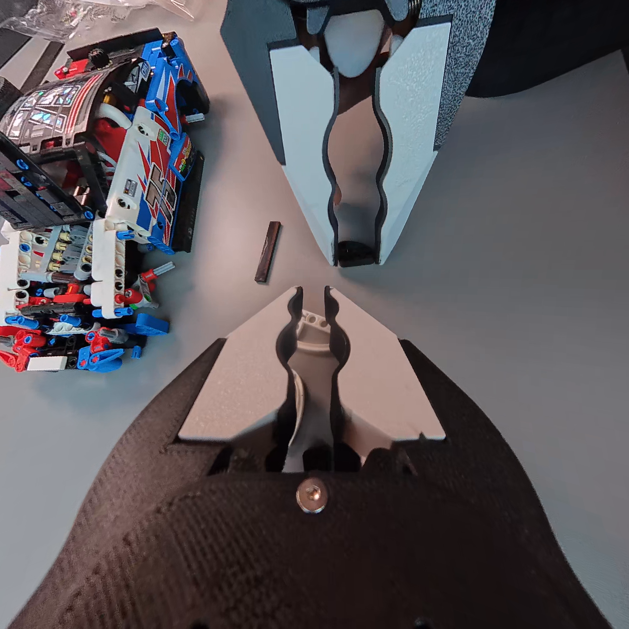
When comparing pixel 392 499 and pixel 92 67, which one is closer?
pixel 392 499

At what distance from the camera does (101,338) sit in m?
0.16

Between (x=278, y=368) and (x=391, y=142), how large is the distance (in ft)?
0.36

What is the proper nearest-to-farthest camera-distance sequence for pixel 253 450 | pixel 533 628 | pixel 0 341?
pixel 533 628 → pixel 253 450 → pixel 0 341

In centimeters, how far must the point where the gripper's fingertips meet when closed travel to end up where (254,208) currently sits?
9.7

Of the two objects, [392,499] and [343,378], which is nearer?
[392,499]

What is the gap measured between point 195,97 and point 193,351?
0.23 meters

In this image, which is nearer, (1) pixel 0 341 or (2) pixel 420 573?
(2) pixel 420 573

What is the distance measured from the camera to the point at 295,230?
192mm

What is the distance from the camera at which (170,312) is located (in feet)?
0.62

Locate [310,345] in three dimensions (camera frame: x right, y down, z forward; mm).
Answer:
(-3, 18, 159)

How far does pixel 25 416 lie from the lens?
7.13 inches

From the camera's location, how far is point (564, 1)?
182 millimetres

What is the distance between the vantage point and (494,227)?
0.542ft

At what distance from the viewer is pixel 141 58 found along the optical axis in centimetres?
19.3

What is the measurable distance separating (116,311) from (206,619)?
16.5 cm

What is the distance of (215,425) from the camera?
0.07 metres

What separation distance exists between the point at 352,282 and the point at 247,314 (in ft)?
0.24

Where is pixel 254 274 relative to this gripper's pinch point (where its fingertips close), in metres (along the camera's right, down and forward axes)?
(-0.042, -0.014, 0.034)

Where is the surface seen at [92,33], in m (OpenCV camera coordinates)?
(-0.270, -0.340, 0.320)

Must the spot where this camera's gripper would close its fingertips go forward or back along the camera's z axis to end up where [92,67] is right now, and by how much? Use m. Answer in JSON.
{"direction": "forward", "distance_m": 0.067}

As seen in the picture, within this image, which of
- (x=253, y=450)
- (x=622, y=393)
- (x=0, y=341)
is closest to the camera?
(x=253, y=450)

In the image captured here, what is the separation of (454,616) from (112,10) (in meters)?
0.55

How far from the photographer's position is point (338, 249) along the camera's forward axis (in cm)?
17.3

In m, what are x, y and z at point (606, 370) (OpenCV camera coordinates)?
(0.145, 0.028, 0.131)

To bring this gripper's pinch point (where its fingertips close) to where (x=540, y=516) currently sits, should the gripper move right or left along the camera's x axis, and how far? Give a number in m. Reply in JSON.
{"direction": "right", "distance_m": 0.044}

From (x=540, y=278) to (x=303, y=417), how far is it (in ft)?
0.51
